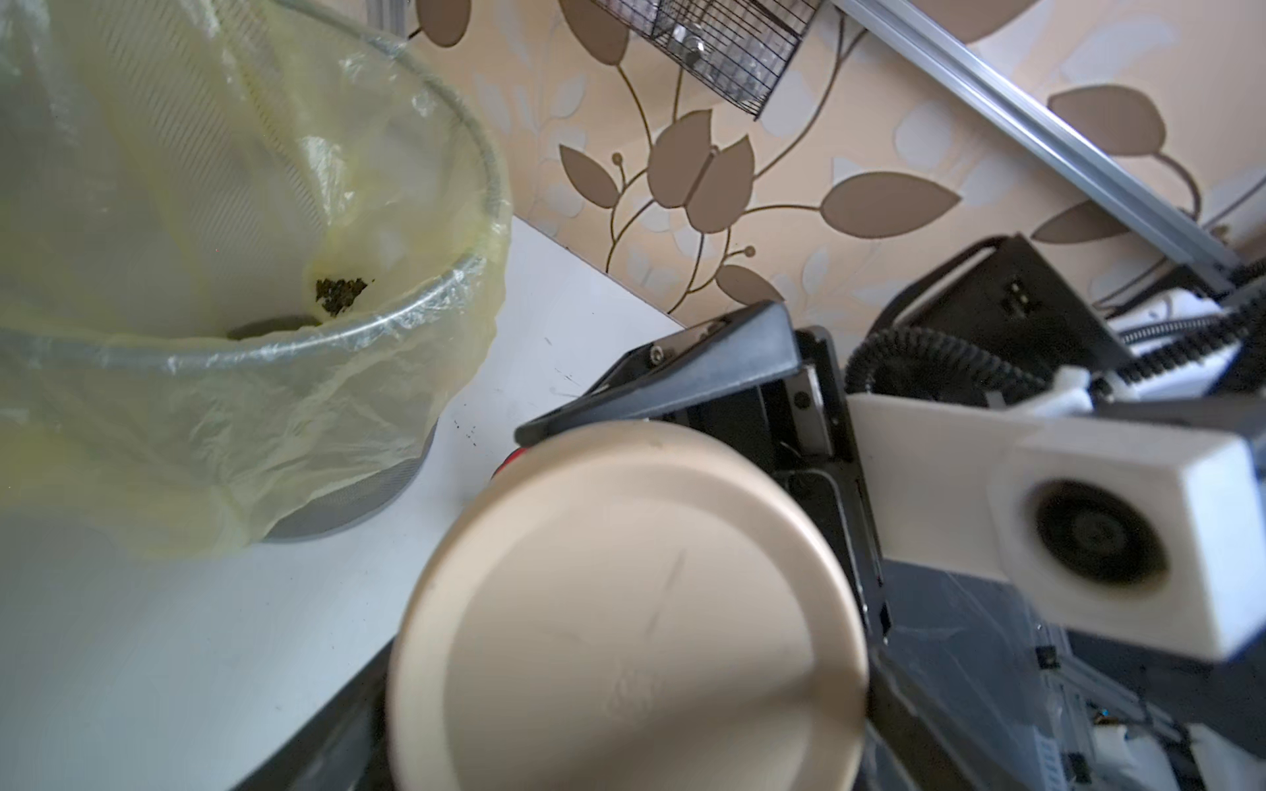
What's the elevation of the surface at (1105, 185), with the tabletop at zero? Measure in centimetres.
39.5 cm

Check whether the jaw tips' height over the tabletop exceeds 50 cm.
no

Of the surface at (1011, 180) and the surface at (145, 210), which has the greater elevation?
the surface at (1011, 180)

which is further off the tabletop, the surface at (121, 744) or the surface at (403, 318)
the surface at (403, 318)

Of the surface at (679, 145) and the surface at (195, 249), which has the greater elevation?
the surface at (679, 145)

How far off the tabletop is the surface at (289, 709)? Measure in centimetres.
0.0 cm

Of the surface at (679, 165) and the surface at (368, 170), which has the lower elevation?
the surface at (679, 165)

